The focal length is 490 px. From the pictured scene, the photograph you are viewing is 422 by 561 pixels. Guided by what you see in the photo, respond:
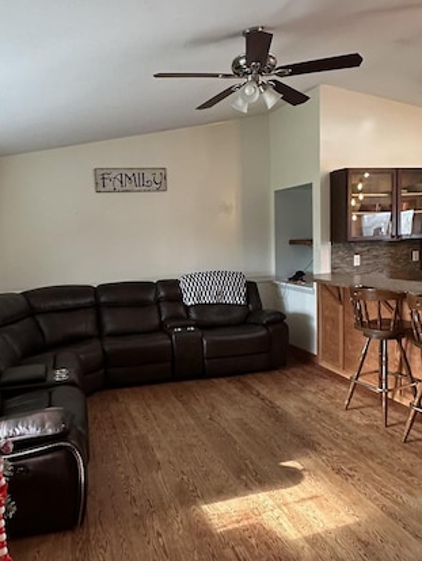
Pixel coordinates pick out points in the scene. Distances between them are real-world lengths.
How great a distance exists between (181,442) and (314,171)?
320 centimetres

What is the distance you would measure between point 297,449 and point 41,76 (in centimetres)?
294

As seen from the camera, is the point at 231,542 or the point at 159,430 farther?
the point at 159,430

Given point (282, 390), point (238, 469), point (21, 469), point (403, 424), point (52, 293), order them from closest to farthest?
1. point (21, 469)
2. point (238, 469)
3. point (403, 424)
4. point (282, 390)
5. point (52, 293)

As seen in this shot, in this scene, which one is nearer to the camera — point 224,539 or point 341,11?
point 224,539

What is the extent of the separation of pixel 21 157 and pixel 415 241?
4.54 metres

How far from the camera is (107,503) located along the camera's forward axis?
2.64 meters

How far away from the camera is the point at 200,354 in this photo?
498 cm

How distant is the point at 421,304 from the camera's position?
3.14 metres

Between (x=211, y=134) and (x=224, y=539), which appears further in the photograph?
(x=211, y=134)

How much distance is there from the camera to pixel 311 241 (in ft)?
19.0

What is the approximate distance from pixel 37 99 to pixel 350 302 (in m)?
3.21

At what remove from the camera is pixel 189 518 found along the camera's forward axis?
249 centimetres

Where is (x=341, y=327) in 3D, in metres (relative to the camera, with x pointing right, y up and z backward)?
(1.25, -0.47, -4.84)

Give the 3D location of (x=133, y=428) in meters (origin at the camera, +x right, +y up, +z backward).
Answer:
(-0.61, -1.15, -3.72)

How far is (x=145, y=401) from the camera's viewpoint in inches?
172

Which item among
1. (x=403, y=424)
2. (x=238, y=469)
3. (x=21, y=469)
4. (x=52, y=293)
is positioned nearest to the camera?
(x=21, y=469)

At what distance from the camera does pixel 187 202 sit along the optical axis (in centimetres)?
613

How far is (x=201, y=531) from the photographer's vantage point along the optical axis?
2.38 m

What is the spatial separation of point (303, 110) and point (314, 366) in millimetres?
2750

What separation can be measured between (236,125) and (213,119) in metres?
0.39

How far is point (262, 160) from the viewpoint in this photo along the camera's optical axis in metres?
6.32

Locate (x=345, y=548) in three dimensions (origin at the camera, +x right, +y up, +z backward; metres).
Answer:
(0.61, -1.23, -2.25)
